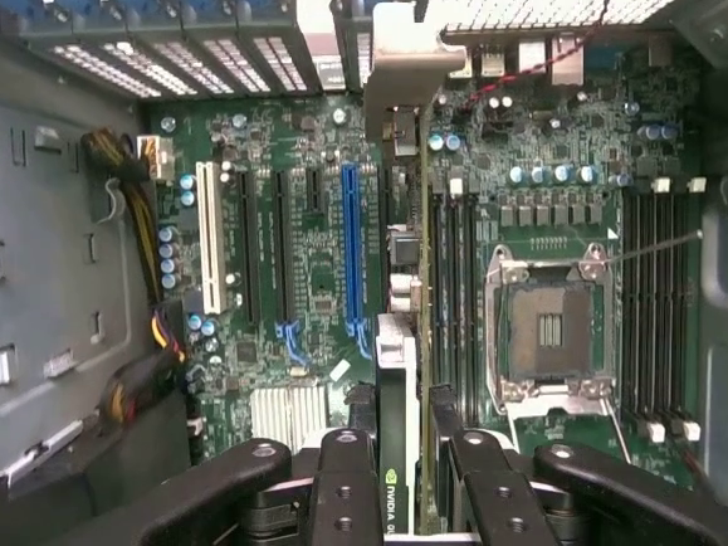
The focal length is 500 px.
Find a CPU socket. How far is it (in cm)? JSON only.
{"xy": [548, 332], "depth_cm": 29.7}
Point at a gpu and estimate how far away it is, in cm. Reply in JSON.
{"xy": [396, 444], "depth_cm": 13.8}
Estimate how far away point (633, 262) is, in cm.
29.1
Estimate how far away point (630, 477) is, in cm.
9.2
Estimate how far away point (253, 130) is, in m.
0.291
